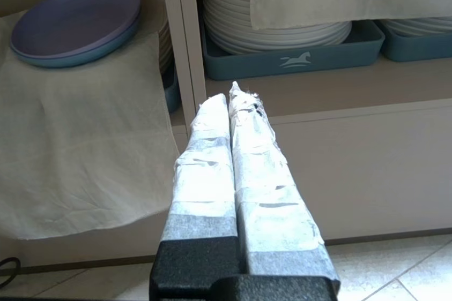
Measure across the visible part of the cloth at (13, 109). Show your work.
True size ≈ 35.8 cm
Edge pixels: (11, 16), (17, 238)
Size in the image = sqrt((17 - 11)^2 + (238 - 16)^2) = 222 px
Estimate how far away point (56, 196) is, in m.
0.493
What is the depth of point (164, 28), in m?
0.485
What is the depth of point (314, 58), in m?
0.488
